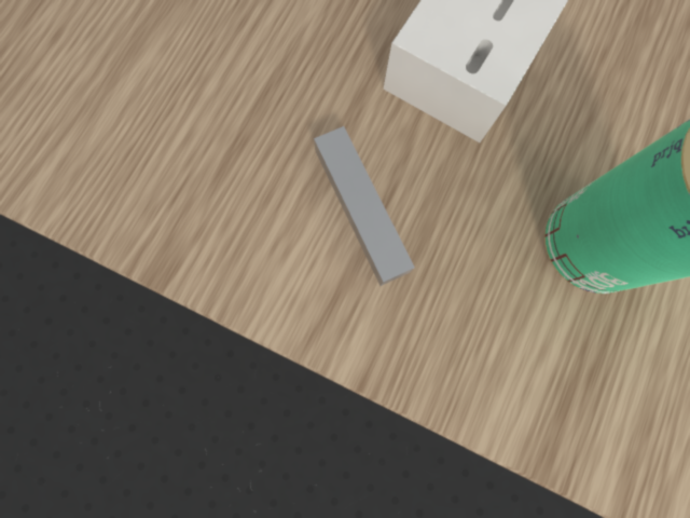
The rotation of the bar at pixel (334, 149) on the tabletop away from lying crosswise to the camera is 65 deg.
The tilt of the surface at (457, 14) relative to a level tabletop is 0 deg.
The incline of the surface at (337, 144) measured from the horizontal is 0 deg.
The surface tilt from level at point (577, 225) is 90 deg.
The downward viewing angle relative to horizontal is 78 deg.
